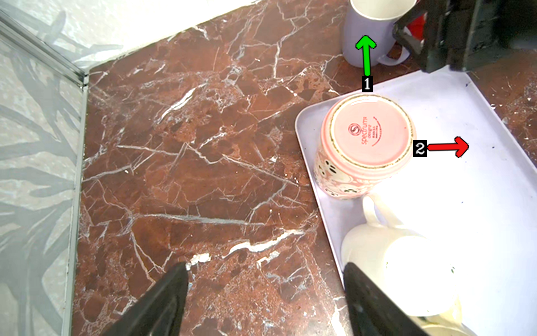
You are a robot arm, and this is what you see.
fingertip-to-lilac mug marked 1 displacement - Right 152 millimetres, up 123 millimetres and forward 270 millimetres
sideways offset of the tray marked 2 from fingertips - Right 284 millimetres
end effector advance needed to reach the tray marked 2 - 187 millimetres
